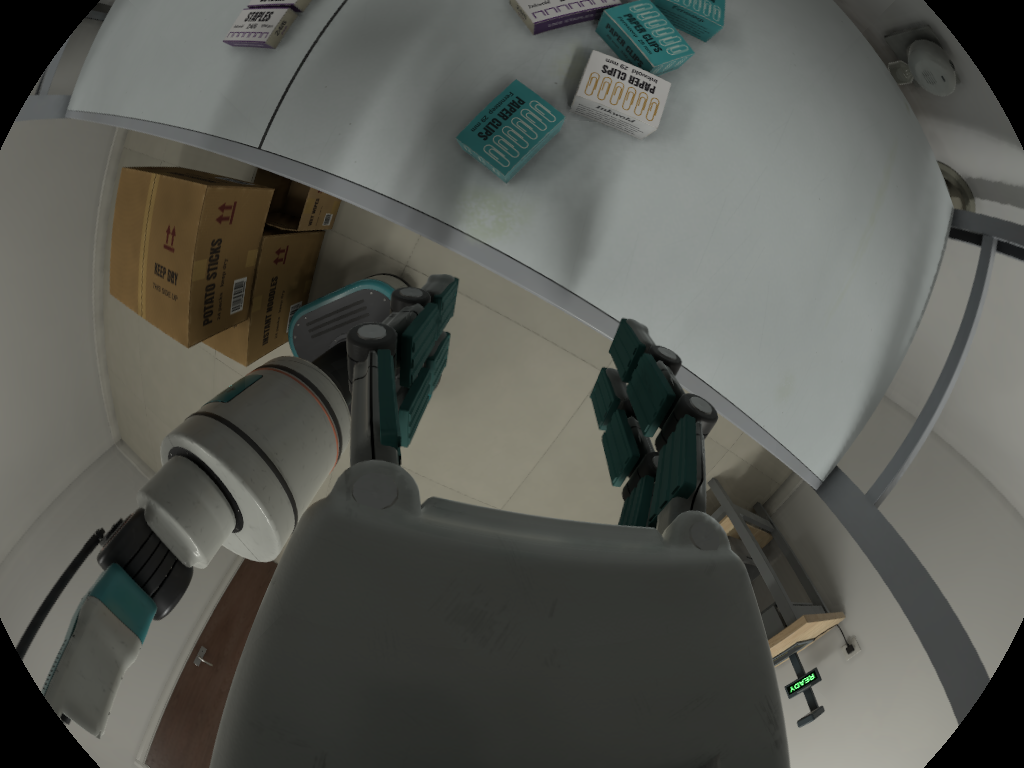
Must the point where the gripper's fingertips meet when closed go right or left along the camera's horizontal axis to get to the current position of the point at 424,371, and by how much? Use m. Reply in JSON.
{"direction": "left", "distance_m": 0.042}

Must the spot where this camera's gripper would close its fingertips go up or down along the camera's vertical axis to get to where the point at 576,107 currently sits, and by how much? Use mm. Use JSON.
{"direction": "up", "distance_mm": 161}

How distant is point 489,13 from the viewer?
13.4cm

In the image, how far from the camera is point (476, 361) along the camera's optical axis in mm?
1209

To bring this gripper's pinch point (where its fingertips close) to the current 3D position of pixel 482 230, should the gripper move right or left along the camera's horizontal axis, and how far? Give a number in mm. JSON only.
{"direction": "left", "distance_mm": 27}

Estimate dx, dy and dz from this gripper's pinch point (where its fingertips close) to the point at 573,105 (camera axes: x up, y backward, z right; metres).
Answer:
(0.161, -0.010, 0.030)

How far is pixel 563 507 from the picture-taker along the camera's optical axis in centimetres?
150.8

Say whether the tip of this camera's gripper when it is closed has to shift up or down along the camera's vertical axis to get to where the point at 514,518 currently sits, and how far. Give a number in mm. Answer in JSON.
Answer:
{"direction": "down", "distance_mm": 35}

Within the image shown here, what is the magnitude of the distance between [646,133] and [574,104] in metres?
0.049

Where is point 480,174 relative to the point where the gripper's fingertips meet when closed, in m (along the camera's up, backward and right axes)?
(0.124, -0.042, -0.028)

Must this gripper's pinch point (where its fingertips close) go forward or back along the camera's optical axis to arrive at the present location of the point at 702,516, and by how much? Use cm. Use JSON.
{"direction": "back", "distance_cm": 8.8}

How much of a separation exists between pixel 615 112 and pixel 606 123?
2.3 centimetres

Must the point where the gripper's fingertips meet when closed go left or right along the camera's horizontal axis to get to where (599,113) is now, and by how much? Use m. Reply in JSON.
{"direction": "right", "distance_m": 0.046}

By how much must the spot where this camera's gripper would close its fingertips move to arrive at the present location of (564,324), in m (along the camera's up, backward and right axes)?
(0.193, -0.999, 0.173)

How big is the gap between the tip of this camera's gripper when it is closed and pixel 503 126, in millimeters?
134

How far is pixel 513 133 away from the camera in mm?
155

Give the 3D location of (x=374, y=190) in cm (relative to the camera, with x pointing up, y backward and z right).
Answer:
(13.3, -19.3, -9.4)

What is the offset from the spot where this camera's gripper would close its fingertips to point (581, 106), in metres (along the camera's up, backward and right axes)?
(0.159, -0.008, 0.035)

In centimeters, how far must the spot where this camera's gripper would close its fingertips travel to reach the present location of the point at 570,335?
104.6

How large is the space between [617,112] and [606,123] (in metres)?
0.024
